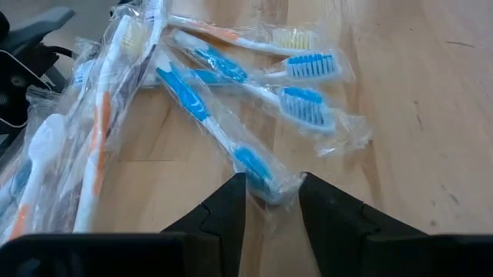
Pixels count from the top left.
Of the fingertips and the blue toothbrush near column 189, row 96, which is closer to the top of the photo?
the blue toothbrush near column 189, row 96
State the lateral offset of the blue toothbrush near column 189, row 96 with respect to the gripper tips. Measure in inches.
1.8in left
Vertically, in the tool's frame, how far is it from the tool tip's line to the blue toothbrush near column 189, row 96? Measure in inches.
1.1in up
